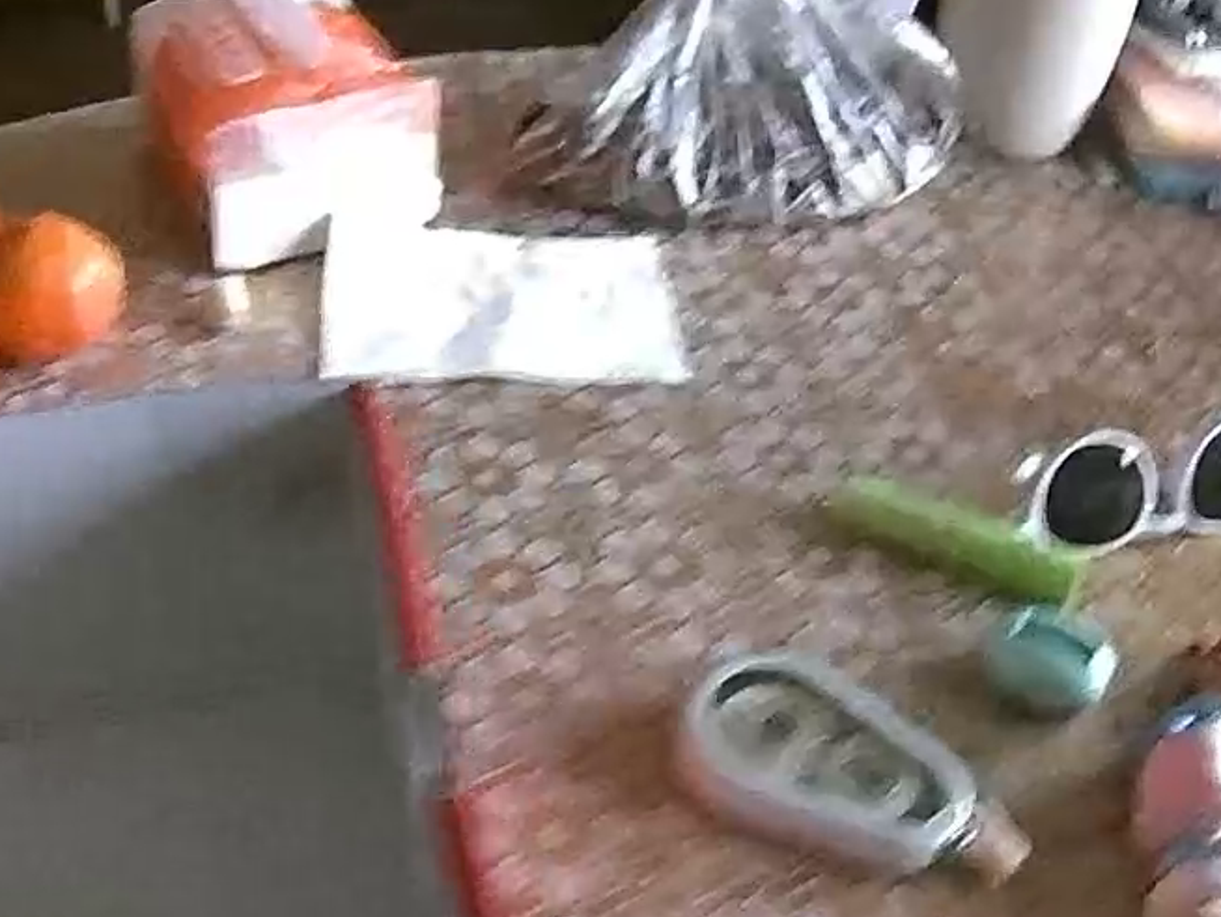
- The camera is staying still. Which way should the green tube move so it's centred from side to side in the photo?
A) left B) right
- A
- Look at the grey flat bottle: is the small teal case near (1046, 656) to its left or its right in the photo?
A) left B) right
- B
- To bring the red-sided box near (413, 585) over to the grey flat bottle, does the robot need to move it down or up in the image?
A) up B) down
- B
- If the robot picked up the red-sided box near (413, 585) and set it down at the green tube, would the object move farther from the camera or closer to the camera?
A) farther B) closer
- A
